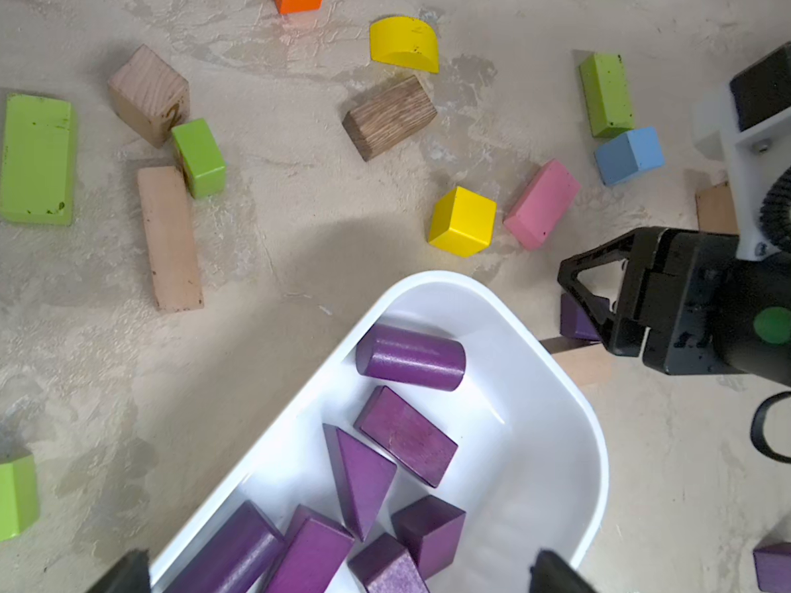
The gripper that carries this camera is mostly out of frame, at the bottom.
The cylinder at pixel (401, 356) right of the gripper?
yes

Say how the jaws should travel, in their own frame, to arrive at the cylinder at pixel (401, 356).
3.3cm right / 4.2cm down / 15.1cm forward

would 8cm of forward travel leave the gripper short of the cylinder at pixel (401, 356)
yes

